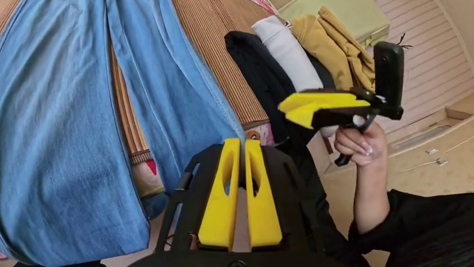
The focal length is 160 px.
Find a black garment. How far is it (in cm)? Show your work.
Location: (270, 84)
Opposite edges: (255, 95), (288, 77)
Size in pixels = √((288 - 255)² + (95 - 77)²) = 38 px
Physical size ≈ 10.1 cm
Depth = focal length × physical size / size in pixels = 160 × 10.1 / 38 = 42.5 cm
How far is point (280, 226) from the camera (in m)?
0.066
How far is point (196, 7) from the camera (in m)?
0.402
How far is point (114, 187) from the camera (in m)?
0.153
